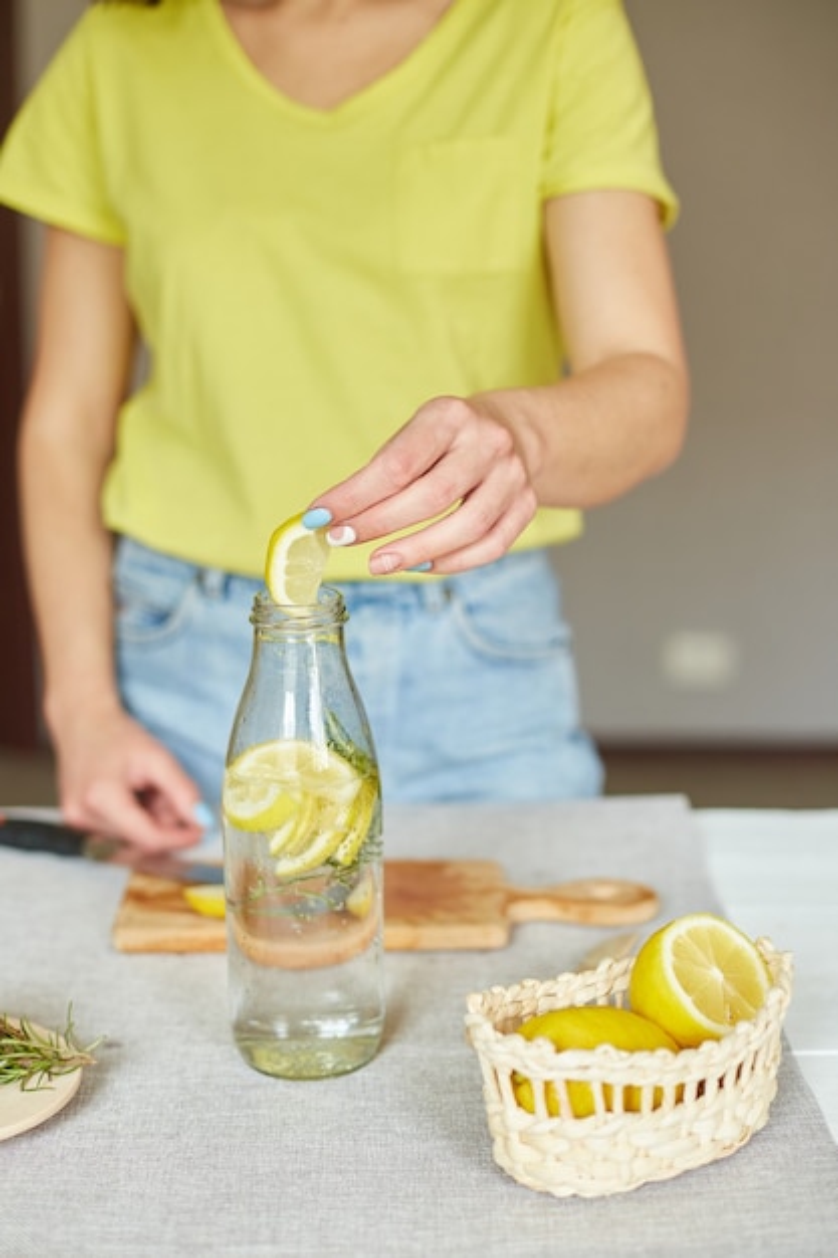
Estimate how far from the lens the surface at (491, 274) is.
1.8 m.
What's the range from the camera to the wooden cutting board at (406, 909)?
1.5 m.
Depth reading at the glass bottle at (304, 853)?
1.3 m.
how much farther is the surface at (322, 125) compared to the woven basket at (664, 1080)
0.6 m.
Given 1 m, is the surface at (621, 250) nearer the camera than that? Answer yes or no.
No.
Compute the depth of the halved lemon at (698, 977) in camera coordinates.
1.3 m.
Tell me how far it is between the glass bottle at (304, 853) and the halved lemon at (698, 977).
0.2 m.
